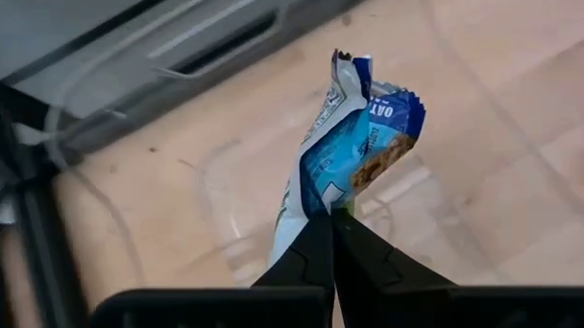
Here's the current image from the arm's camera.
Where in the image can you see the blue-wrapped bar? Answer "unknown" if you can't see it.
358,146
